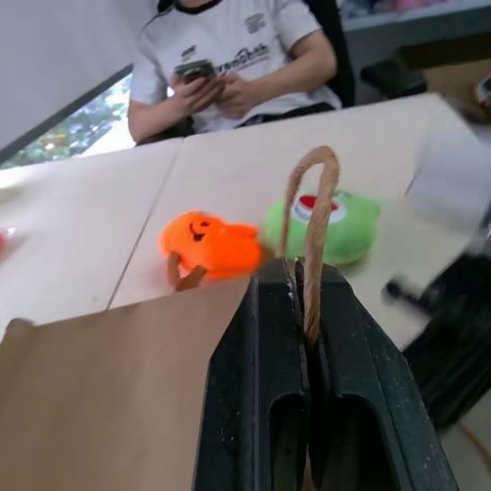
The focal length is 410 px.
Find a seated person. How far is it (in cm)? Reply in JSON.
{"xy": [229, 62], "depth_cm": 93.3}
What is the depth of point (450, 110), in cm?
58.4
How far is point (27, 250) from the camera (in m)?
0.49
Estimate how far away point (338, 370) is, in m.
0.06
